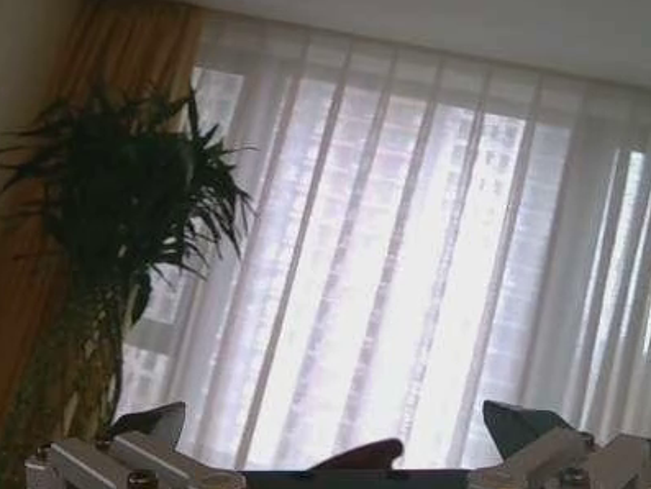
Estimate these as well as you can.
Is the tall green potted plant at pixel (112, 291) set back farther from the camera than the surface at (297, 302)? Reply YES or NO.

NO.

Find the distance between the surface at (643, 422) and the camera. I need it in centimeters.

225.4cm.

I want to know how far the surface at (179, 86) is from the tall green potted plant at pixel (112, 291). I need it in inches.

40.8in.

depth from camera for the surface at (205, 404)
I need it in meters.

2.464m.

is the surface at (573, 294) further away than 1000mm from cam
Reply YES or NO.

YES.

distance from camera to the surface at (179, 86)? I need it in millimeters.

2560mm.

